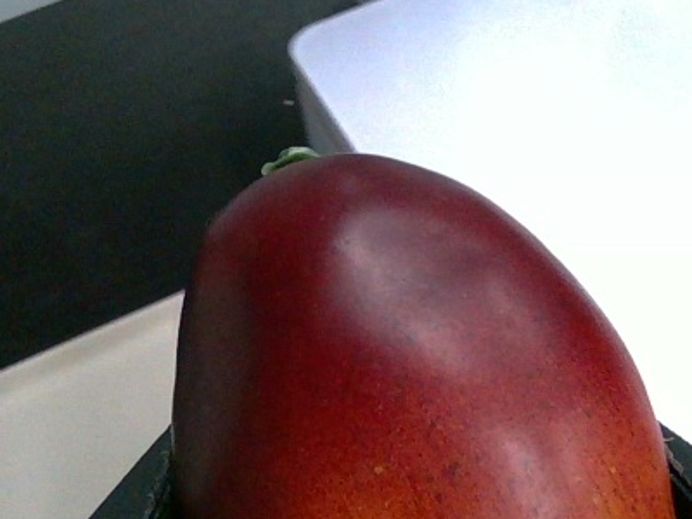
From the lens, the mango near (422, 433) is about 69 mm away.
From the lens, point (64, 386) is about 327 mm away.
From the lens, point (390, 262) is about 79 mm away.
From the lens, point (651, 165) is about 245 mm away.
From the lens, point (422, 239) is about 82 mm away.
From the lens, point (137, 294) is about 359 mm away.
